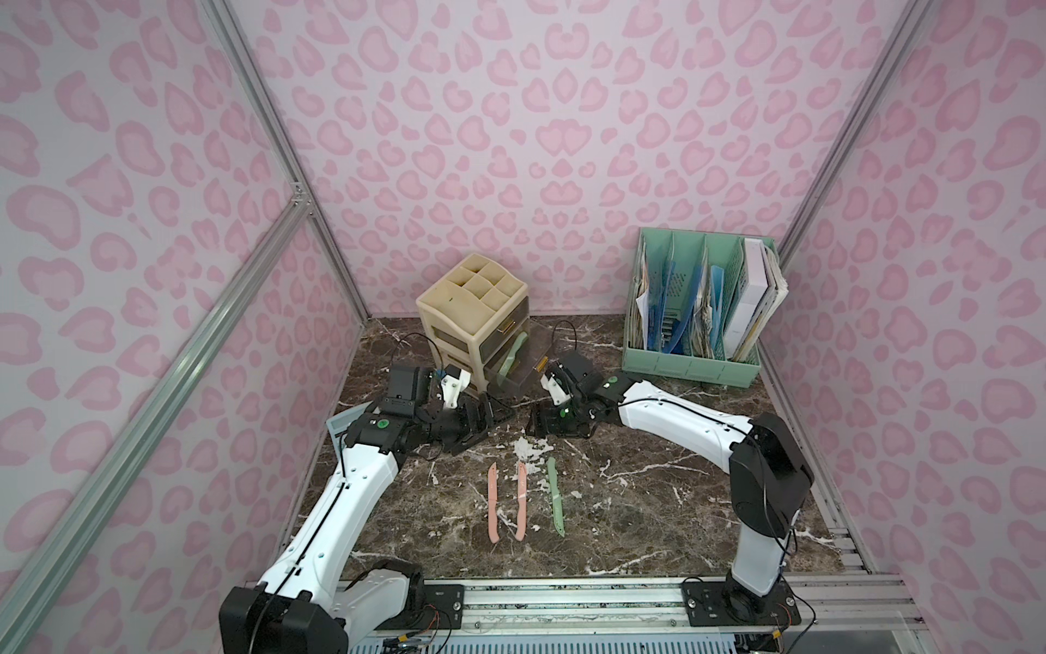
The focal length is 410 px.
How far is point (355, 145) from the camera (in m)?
0.893
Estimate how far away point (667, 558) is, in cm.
80.5
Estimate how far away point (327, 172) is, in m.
0.938
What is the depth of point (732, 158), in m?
0.925
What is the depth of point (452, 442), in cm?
68.8
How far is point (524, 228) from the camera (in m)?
1.066
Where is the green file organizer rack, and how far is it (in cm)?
(697, 301), 95.1 cm
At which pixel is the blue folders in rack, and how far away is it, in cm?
(660, 288), 98.6 cm
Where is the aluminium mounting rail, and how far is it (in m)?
(633, 609), 0.760 m
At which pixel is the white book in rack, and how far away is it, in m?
(761, 287), 0.937 m
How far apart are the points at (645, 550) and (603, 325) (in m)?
0.619
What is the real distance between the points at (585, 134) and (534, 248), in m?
0.313
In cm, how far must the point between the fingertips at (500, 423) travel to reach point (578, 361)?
19.3
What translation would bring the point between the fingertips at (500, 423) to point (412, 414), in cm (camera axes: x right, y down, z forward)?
-11.6, -4.2, -15.8
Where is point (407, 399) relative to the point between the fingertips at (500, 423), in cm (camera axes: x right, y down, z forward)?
-12.2, -6.4, -16.0
